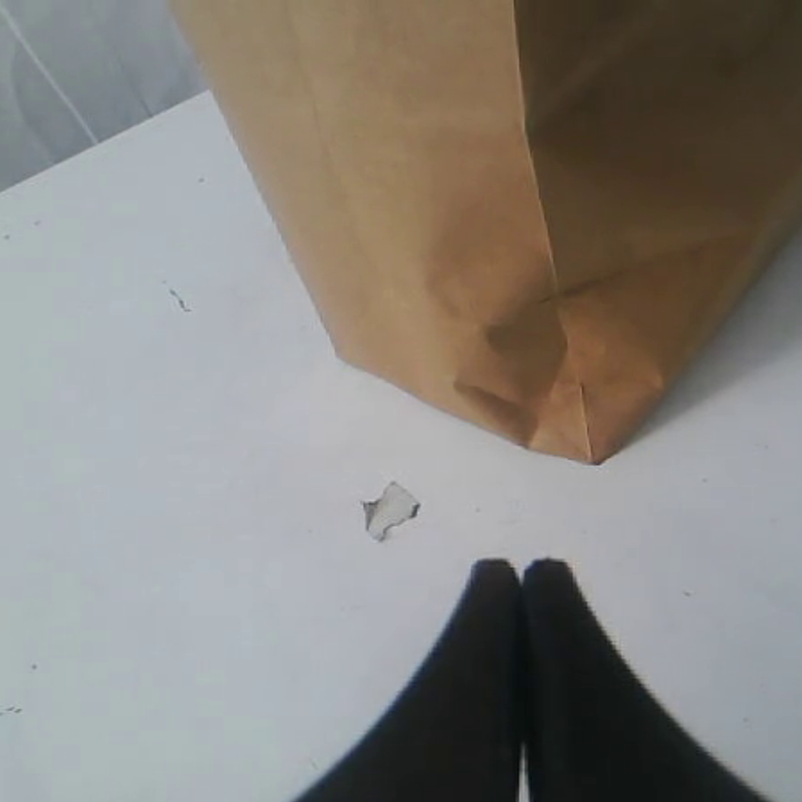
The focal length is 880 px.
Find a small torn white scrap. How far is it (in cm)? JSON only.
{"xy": [396, 505], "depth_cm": 32.2}
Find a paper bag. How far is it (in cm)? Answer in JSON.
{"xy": [528, 196], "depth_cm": 22.7}
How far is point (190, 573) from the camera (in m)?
0.325
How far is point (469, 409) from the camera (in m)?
0.329
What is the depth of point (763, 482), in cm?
29.0
